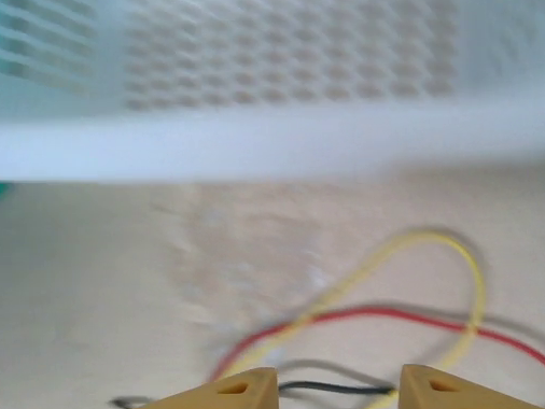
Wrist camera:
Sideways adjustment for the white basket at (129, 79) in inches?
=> left 4.4
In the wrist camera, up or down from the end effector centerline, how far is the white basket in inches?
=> up 1.8
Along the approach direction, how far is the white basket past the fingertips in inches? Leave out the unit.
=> 6.5
